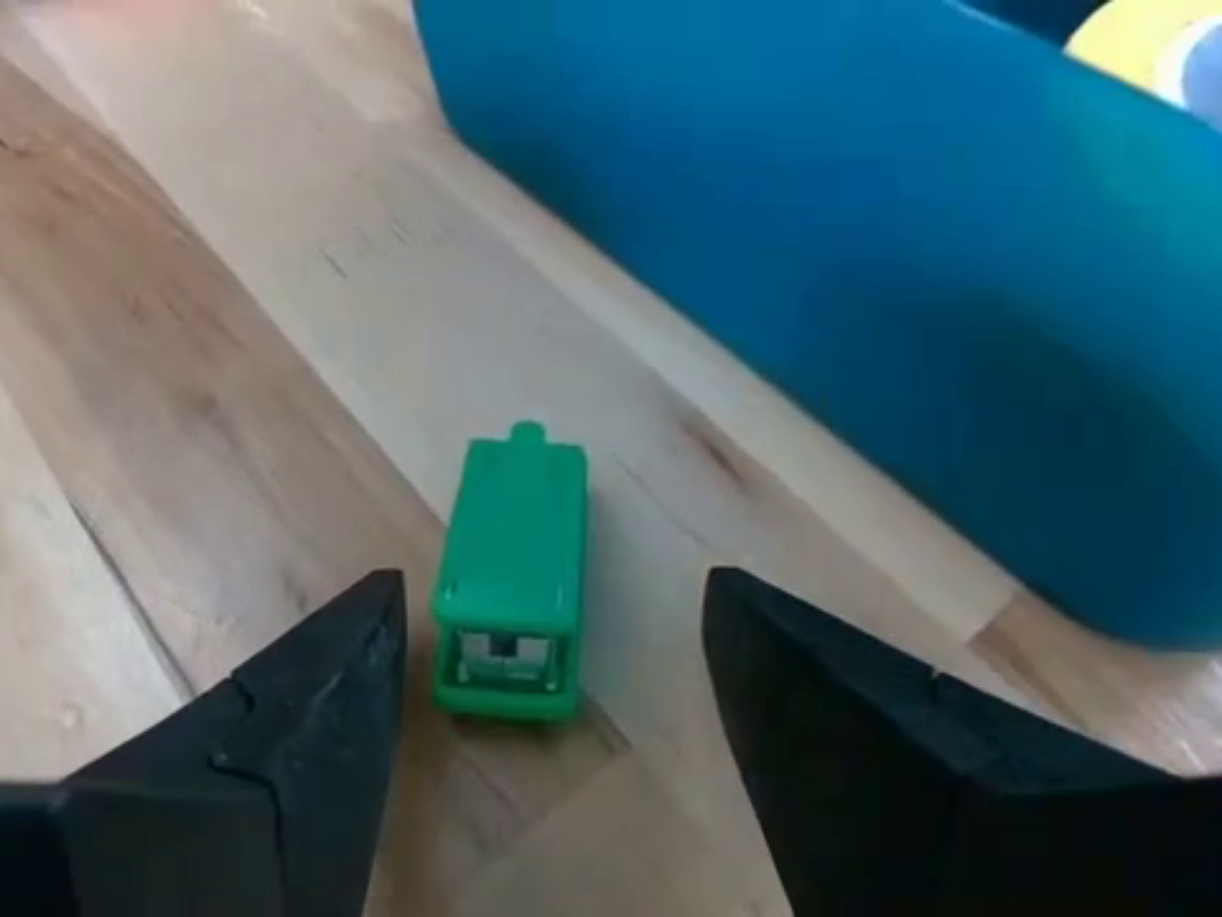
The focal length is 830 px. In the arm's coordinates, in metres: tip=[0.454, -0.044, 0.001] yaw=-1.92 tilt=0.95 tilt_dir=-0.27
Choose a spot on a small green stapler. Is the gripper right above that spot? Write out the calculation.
Small green stapler: pixel (512, 579)
Going straight down, the gripper lands at: (570, 602)
Gap right in the picture ≈ -0.007 m
Gap up in the picture ≈ -0.001 m
Picture right, in the arm's axes = (cos(yaw), sin(yaw)) = (cos(-1.92), sin(-1.92)) = (-0.342, -0.940)
Picture up, in the arm's axes = (-sin(yaw), cos(yaw)) = (0.940, -0.342)
Move = gap right · picture right + gap up · picture up = -0.007 · (-0.342, -0.940) + (-0.001) · (0.940, -0.342) = (0.001, 0.007) m
Goal = tip + move = (0.454, -0.044) + (0.001, 0.007) = (0.455, -0.037) m
Distance to move = √(0.001² + 0.007²) = 0.007 m
Lined up (within 0.02 m)? 0.007 < 0.02, so yes
